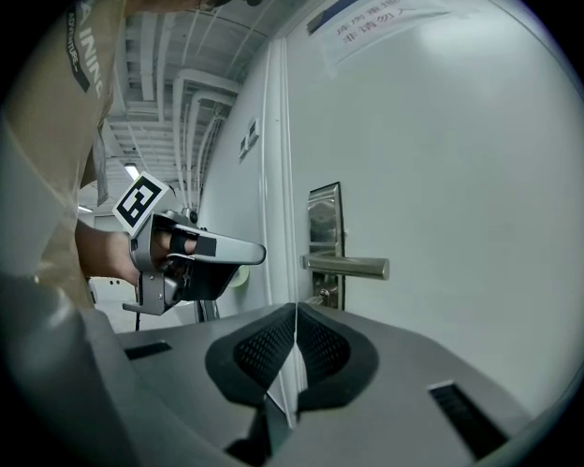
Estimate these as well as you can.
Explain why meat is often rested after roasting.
Resting lets the juices settle back through the meat, so less is lost when it is carved.
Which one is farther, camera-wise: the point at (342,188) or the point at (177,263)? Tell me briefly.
The point at (342,188), it's more distant.
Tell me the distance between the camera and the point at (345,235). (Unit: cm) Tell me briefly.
About 21.9 cm from the camera.
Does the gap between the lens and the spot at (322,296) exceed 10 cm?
Yes
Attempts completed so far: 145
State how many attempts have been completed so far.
145 attempts have been completed so far.
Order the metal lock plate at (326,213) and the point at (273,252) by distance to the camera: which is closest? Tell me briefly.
The metal lock plate at (326,213), I think.
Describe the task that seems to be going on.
Someone seems to be using hand-held grippers to work at a door with a lever handle.
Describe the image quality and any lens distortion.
Wide fisheye view with dark corners, slightly soft.
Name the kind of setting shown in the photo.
Indoors, beside a white door.
